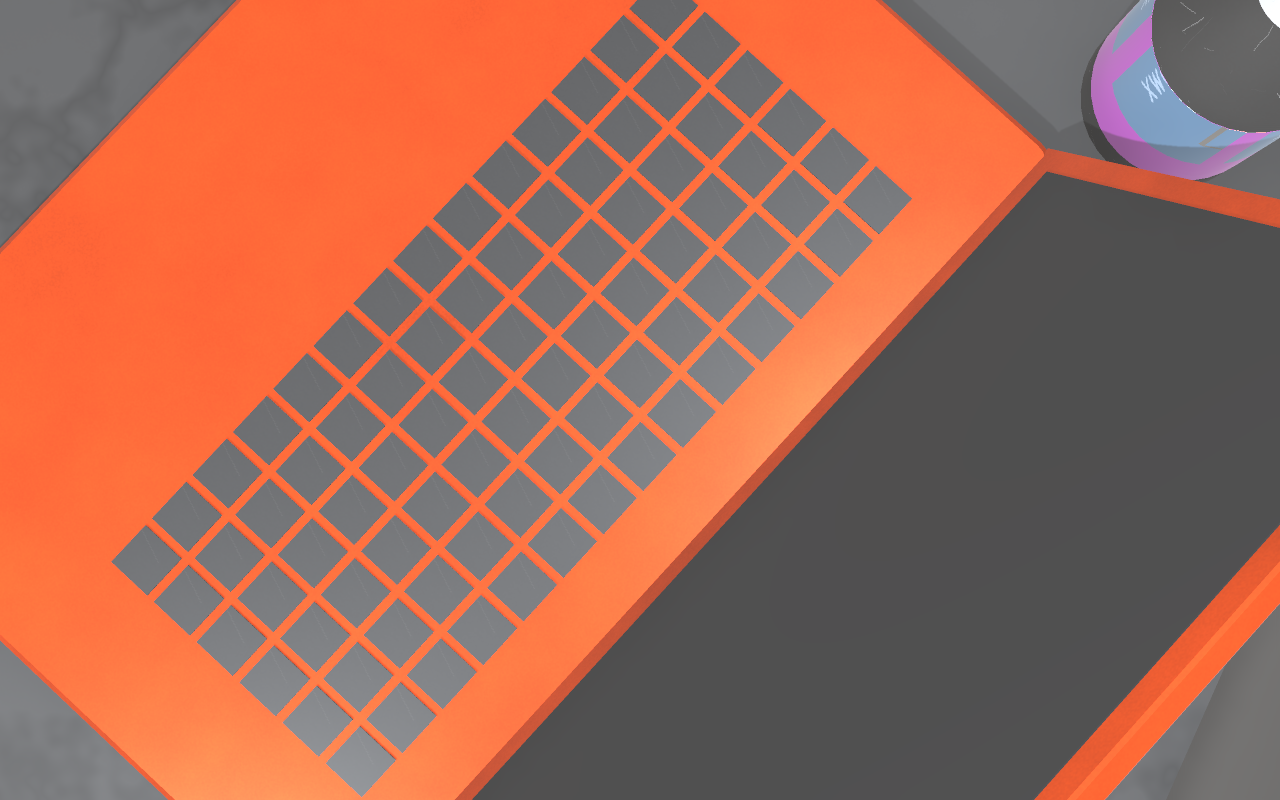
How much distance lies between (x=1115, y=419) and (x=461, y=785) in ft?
0.797

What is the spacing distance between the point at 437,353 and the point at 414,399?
0.055ft

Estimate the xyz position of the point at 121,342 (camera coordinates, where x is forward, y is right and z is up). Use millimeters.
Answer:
(616, -169, 19)

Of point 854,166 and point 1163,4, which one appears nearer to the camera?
point 1163,4

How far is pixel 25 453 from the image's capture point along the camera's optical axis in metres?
0.613

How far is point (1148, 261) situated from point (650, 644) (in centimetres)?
18.8

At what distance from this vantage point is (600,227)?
0.618 metres

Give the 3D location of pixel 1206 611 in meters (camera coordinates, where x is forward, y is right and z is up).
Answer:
(0.426, 0.128, -0.048)

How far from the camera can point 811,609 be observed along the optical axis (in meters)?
0.536

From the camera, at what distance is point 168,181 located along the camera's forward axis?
620 mm

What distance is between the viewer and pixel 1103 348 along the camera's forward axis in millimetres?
522

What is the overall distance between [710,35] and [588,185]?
64mm

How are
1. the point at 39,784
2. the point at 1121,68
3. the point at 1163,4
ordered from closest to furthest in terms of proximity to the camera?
the point at 1163,4, the point at 1121,68, the point at 39,784

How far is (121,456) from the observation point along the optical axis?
0.613 metres

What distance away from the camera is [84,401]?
2.016 ft

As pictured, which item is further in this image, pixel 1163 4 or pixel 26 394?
pixel 26 394

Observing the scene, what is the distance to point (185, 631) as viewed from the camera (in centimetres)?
60.8
